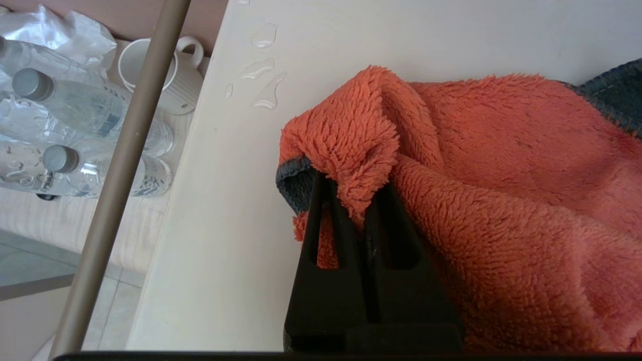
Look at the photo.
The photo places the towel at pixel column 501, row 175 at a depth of 0.121 m.
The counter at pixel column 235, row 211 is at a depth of 0.132 m.
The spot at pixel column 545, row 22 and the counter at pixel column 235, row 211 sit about 0.142 m from each other.
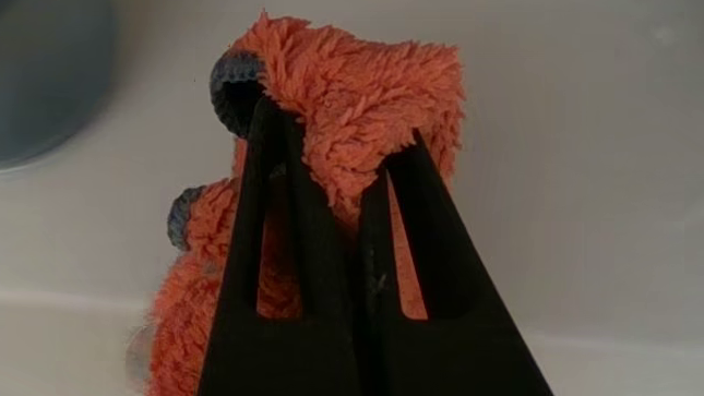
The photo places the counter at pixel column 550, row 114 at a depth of 0.227 m.
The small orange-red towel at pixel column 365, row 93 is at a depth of 0.119 m.
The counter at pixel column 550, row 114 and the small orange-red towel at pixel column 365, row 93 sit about 0.123 m from each other.
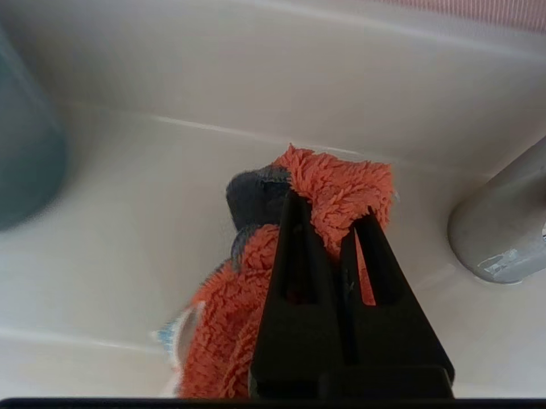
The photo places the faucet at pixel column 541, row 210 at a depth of 0.145 m.
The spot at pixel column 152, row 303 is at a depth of 0.178 m.
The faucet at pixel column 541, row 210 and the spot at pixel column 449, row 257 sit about 0.066 m from each other.
